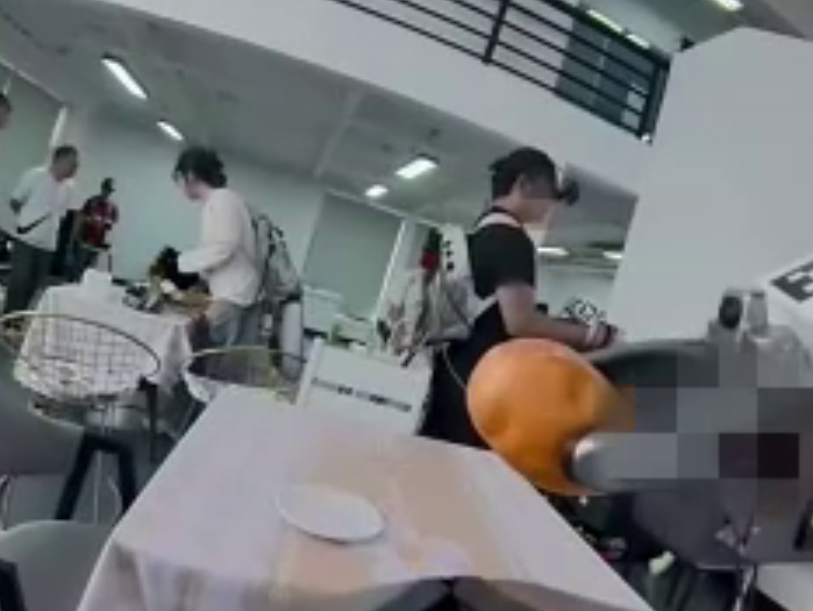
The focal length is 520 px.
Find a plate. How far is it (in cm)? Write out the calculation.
Pixel: (329, 518)
Endpoints: (277, 501), (385, 528)
Apparent size = sqrt((385 - 277)**2 + (528 - 501)**2) = 111 px
True size ~ 15.5 cm
Distance = focal length * true size / apparent size = 520 * 15.5 / 111 = 72.6 cm
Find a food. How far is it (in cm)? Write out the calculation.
Pixel: (535, 413)
Endpoints: (513, 464), (564, 346)
Apparent size = sqrt((564 - 513)**2 + (464 - 346)**2) = 129 px
True size ~ 5.9 cm
Distance = focal length * true size / apparent size = 520 * 5.9 / 129 = 23.8 cm
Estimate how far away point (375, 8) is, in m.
3.541
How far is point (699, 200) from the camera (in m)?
3.508
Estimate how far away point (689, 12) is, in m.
5.389
